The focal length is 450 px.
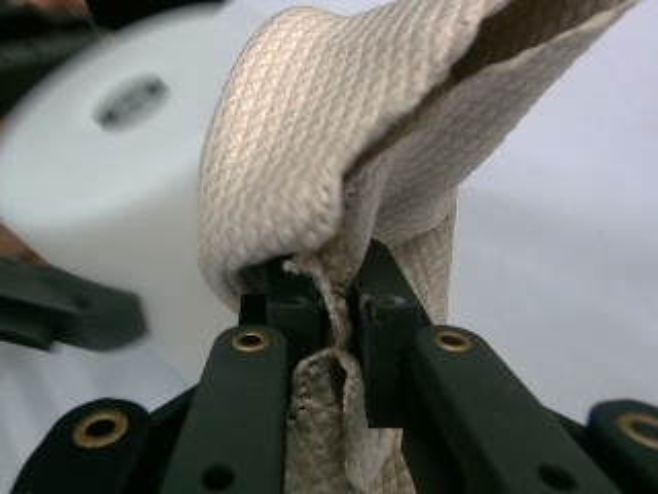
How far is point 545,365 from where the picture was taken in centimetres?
16.3

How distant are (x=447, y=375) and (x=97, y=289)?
0.078 metres

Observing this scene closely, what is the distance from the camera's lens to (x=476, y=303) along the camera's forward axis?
183mm

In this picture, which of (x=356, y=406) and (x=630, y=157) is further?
(x=630, y=157)

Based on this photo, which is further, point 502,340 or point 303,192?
point 502,340

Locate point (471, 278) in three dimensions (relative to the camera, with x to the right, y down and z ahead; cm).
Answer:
(5.8, 1.3, 19.1)

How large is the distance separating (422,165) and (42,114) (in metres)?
0.103

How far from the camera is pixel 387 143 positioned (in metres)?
0.077

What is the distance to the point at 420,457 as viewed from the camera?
0.237 feet

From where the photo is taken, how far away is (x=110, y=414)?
0.057 metres

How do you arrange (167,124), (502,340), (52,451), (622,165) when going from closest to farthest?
(52,451), (167,124), (502,340), (622,165)

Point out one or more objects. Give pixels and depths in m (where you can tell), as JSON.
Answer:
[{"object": "white upturned cup", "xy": [99, 163]}, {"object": "beige woven cloth", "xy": [325, 155], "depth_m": 0.074}]

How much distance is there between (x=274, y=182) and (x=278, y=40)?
0.028 meters

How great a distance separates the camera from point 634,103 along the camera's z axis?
226 mm

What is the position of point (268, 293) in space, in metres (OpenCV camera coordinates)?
(-0.011, 0.008, 0.080)

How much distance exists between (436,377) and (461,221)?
154mm

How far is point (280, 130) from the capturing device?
7.9cm

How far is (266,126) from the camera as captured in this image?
0.080 metres
